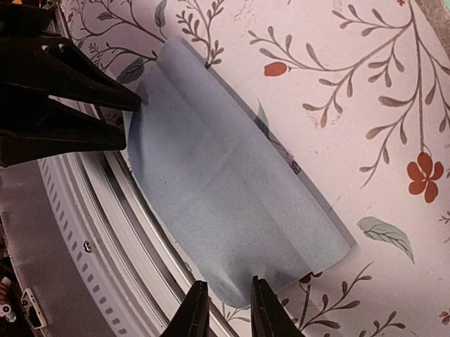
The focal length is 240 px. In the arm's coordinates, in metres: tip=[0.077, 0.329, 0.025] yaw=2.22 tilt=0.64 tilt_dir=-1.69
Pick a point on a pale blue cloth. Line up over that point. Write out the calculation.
Pale blue cloth: pixel (223, 192)
Spot straight below the gripper: (244, 275)
Gap right in the image ≈ -0.010 m
Gap up in the image ≈ 0.040 m
Image right, in the arm's axes = (cos(yaw), sin(yaw)) = (cos(2.22), sin(2.22)) = (-0.605, 0.797)
Image up, in the arm's axes = (-sin(yaw), cos(yaw)) = (-0.797, -0.605)
Move = gap right × image right + gap up × image up = -0.010 × (-0.605, 0.797) + 0.040 × (-0.797, -0.605) = (-0.026, -0.032) m
Target = tip + move = (0.077, 0.329) + (-0.026, -0.032) = (0.051, 0.297) m
Distance to move = √((-0.026)² + (-0.032)²) = 0.041 m
Lined up before moving (within 0.02 m)? 0.041 ≥ 0.02, so no
